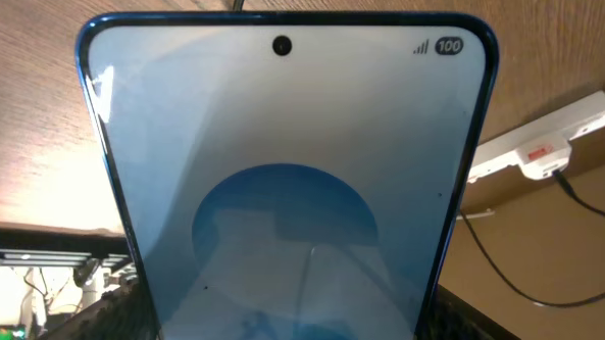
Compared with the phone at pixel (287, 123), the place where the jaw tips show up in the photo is lower.
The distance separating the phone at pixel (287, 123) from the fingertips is 5.4 cm.
